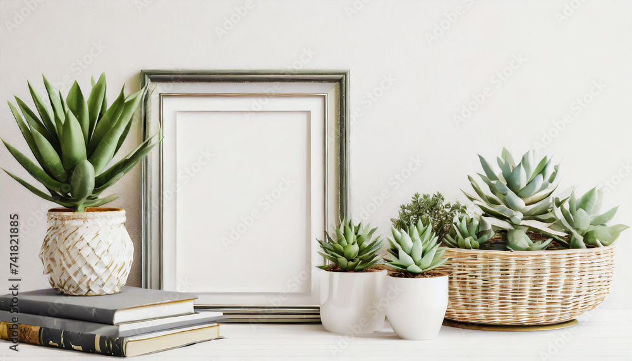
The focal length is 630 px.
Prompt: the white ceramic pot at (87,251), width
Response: It's about 136mm across.

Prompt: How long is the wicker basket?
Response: It measures roughly 239mm.

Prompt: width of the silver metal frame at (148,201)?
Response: Somewhere near 354mm.

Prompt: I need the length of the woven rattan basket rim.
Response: It measures roughly 248mm.

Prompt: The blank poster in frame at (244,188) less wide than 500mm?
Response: yes

